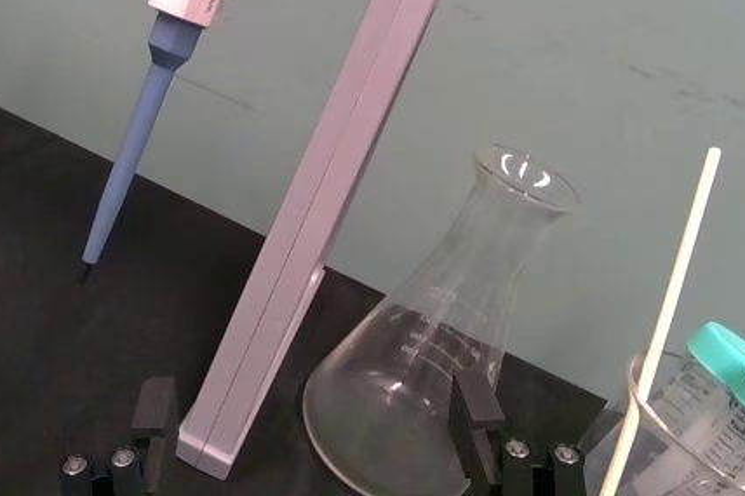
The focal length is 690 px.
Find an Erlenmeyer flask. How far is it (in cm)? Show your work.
Pixel: (380, 392)
Endpoints: (363, 494), (498, 147)
Apparent size = sqrt((498 - 363)^2 + (494 - 147)^2) = 372 px
Real size ≈ 15.7 cm
Distance from the camera = focal length * real size / apparent size = 690 * 15.7 / 372 = 29.1 cm
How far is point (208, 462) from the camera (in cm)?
27.5
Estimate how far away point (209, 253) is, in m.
0.415
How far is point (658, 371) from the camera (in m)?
0.303
